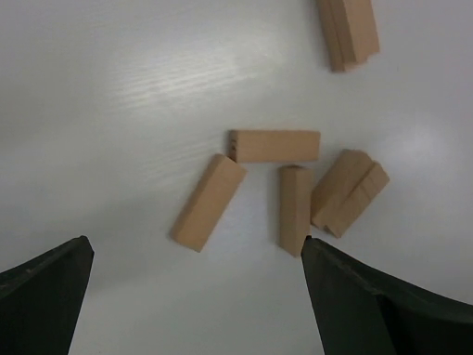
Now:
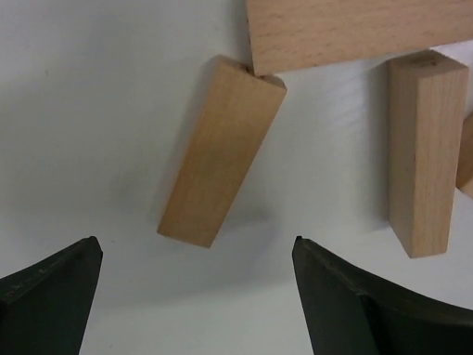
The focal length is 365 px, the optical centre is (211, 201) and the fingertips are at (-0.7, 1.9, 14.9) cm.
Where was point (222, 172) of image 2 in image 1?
[214, 206]
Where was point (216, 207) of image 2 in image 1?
[208, 226]
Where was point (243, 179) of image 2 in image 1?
[222, 213]
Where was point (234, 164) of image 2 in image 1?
[220, 202]
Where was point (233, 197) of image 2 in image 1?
[216, 222]
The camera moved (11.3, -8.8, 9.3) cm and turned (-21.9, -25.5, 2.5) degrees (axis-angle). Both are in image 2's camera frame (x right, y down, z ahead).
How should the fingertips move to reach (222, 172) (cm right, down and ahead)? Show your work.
Same point in image 1: (214, 206)
Lens distortion: small
Corrected for the turn = (214, 206) rotated by (21.9, 25.5, -2.5) degrees = (395, 45)
Shift in x = 395 - 222 = 173 px
Pixels from centre = 395 - 211 = 184 px
Depth = (focal length * move right - pixels from centre * move ahead) / shift = (365 * 11.3 - 184 * 9.3) / 173 = (4124.5 - 1711.2) / 173 = 2413.3 / 173 = 13.9 cm
Right of the camera = (x - centre x) * depth / focal length = (222 - 211) * 13.9 / 365 = 0.4 cm
Down from the camera = (y - centre y) * depth / focal length = (172 - 201) * 13.9 / 365 = -1.1 cm
From the fingertips = (right, down, depth) - fingertips = (0.4, -1.1, 13.9) - (-0.7, 1.9, 14.9) = (1.1, -3.0, -1.0) cm
Would closing now pinch that exact spot? no
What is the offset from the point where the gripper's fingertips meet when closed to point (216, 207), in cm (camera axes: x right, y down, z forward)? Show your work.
Same point in image 1: (208, 226)
Lens distortion: small
Corrected for the turn = (208, 226) rotated by (21.9, 25.5, -2.5) degrees = (386, 71)
Shift in x = 386 - 216 = 170 px
Pixels from centre = 386 - 211 = 175 px
Depth = (focal length * move right - pixels from centre * move ahead) / shift = (365 * 11.3 - 175 * 9.3) / 170 = (4124.5 - 1627.5) / 170 = 2497 / 170 = 14.7 cm
Right of the camera = (x - centre x) * depth / focal length = (216 - 211) * 14.7 / 365 = 0.2 cm
Down from the camera = (y - centre y) * depth / focal length = (207 - 201) * 14.7 / 365 = 0.2 cm
From the fingertips = (right, down, depth) - fingertips = (0.2, 0.2, 14.7) - (-0.7, 1.9, 14.9) = (0.9, -1.7, -0.2) cm
Would closing now pinch that exact spot? maybe
